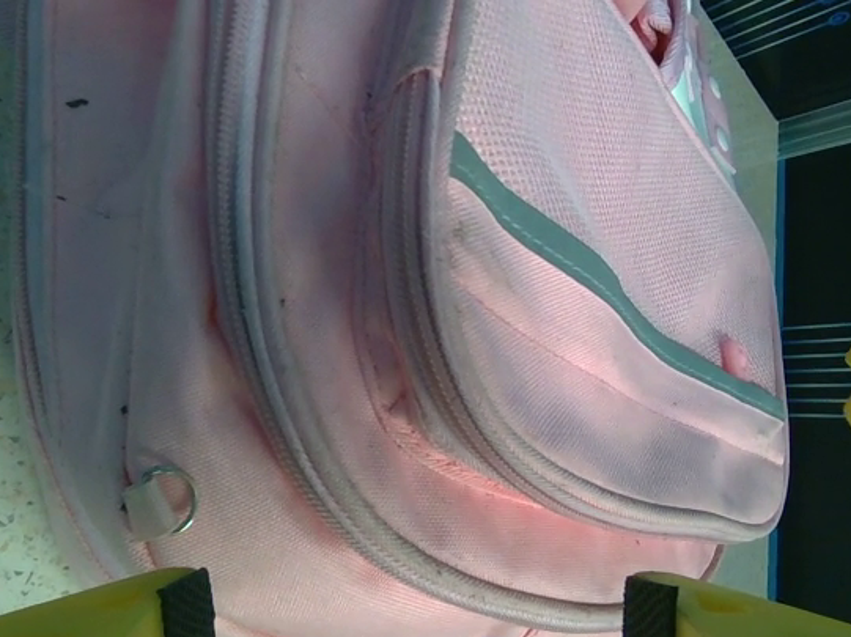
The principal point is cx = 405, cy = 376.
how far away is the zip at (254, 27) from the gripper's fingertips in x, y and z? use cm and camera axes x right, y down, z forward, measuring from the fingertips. (-3.0, -10.0, 2.1)
